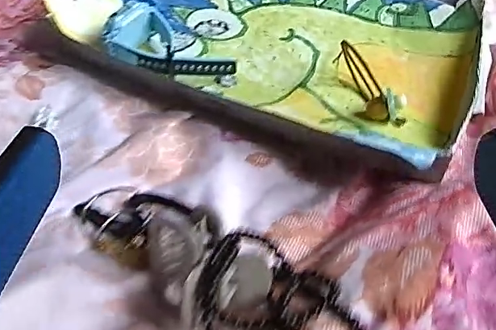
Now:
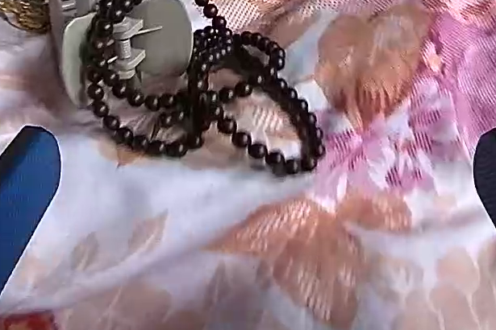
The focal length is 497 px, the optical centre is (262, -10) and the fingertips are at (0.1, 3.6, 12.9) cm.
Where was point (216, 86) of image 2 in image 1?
[294, 312]
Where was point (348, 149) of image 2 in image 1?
out of view
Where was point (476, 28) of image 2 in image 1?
[478, 248]
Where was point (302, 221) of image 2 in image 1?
out of view
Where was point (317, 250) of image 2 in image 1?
out of view
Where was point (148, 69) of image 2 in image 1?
[239, 300]
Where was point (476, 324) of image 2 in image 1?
out of view
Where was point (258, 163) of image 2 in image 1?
out of view
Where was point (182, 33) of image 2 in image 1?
[264, 276]
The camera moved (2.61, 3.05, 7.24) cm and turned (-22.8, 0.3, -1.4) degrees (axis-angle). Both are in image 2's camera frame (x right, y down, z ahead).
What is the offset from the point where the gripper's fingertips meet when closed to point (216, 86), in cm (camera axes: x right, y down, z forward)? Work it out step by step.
In image 1: (294, 312)
Lens distortion: large, but it has little effect on this depth
With the camera's turn undone = (294, 312) rotated by (22.8, -0.3, 1.4) degrees = (282, 79)
Disparity in x = 282 - 216 = 66 px
Pixels from centre = 282 - 262 = 20 px
Depth = (focal length * move right - pixels from centre * move ahead) / disparity = (497 * 2.61 - 20 * 7.24) / 66 = (1297.17 - 144.8) / 66 = 1152.37 / 66 = 17.5 cm
Right of the camera = (x - centre x) * depth / focal length = (216 - 262) * 17.5 / 497 = -1.6 cm
Down from the camera = (y - centre y) * depth / focal length = (86 - (-10)) * 17.5 / 497 = 3.4 cm
From the fingertips = (right, down, depth) - fingertips = (-1.6, 3.4, 17.5) - (0.1, 3.6, 12.9) = (-1.7, -0.2, 4.6) cm
Between the fingers? no
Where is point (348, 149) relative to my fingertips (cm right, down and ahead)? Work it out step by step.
In image 1: out of view, so can't triangulate
Depth ≈ 15.9 cm
Right of the camera ≈ 2.9 cm
Down from the camera ≈ 5.3 cm
From the fingertips = (right, down, depth) - fingertips = (2.9, 5.3, 15.9) - (0.1, 3.6, 12.9) = (2.8, 1.7, 3.0) cm
Between the fingers? no
